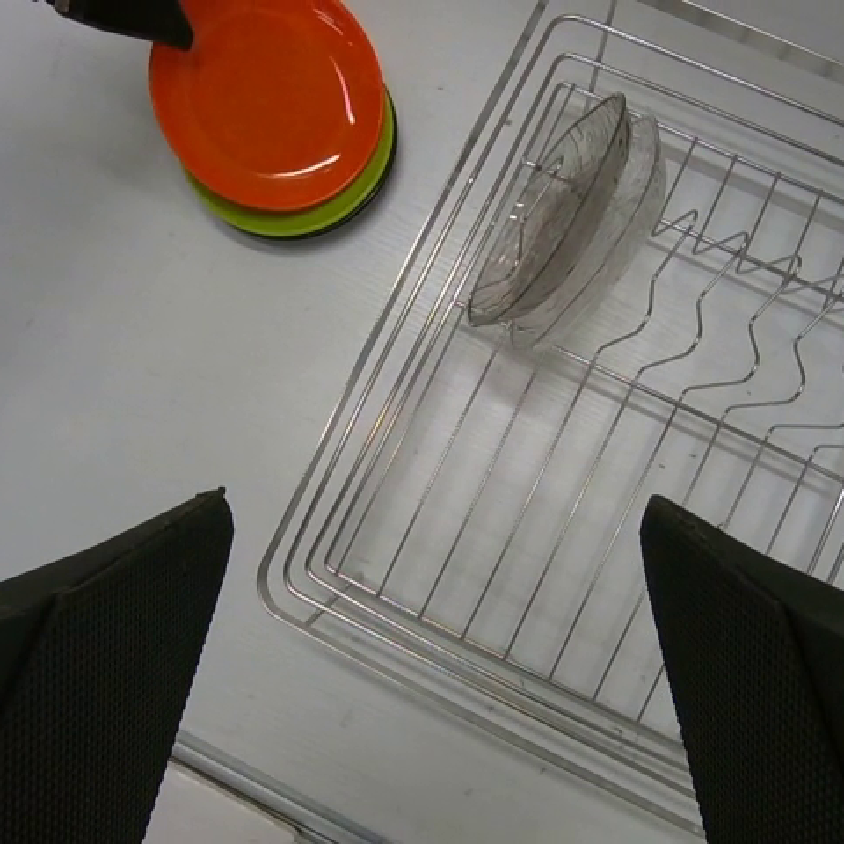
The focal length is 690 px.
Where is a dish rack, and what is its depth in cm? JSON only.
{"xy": [792, 368], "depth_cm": 46.3}
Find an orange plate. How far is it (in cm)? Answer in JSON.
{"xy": [269, 109], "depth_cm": 45.9}
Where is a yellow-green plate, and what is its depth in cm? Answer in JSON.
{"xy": [269, 224], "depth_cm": 47.0}
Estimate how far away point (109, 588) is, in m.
0.10
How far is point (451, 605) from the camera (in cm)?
46.2
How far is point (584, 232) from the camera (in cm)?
34.4
